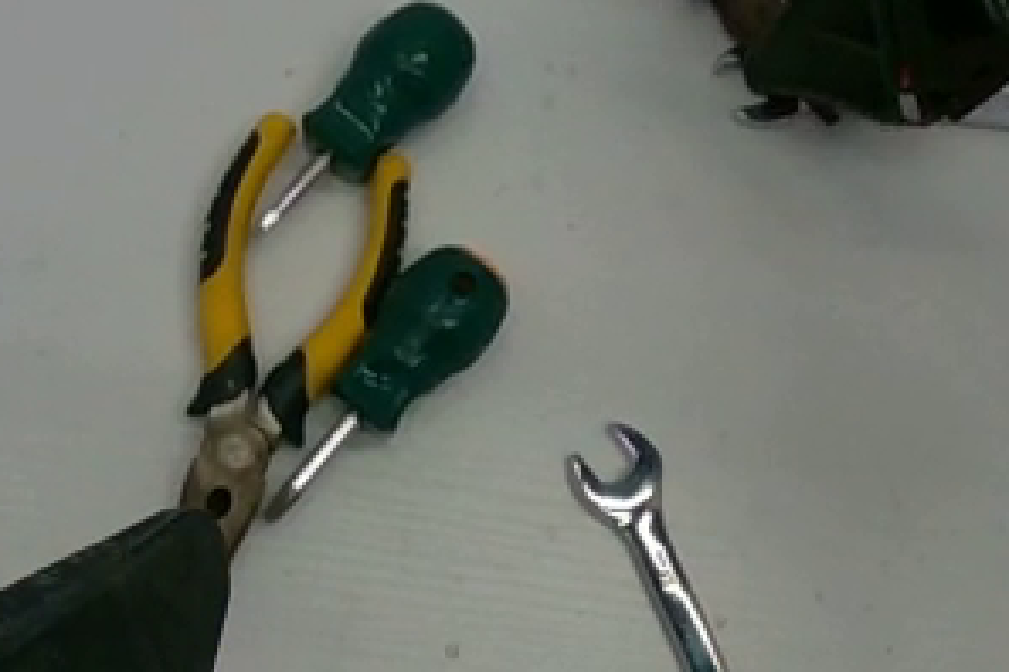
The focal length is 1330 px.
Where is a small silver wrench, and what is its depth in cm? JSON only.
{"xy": [630, 507], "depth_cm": 41.3}
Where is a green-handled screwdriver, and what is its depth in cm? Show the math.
Pixel: (409, 69)
Opposite edges: (259, 219), (456, 22)
Size in pixels = √((456 - 259)² + (219 - 22)²) = 279 px
Physical size ≈ 8.5 cm
Distance = focal length · physical size / size in pixels = 1330 · 8.5 / 279 = 40.5 cm
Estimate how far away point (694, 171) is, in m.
0.46
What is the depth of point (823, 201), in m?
0.47
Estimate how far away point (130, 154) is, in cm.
39.1
